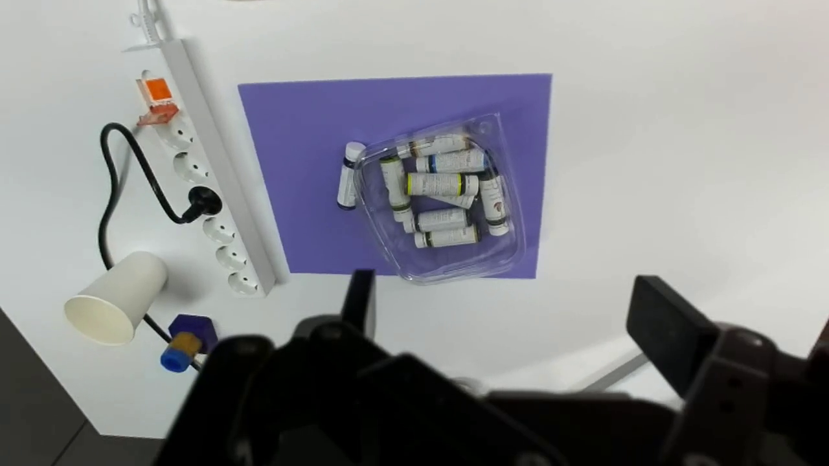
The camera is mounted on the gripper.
i need the depth for the paper cup @ 105,311
I need it in cm.
62.5 cm.
Can you estimate how wide the paper cup @ 105,311 actually is? I need it in cm.
Maybe 7.9 cm.
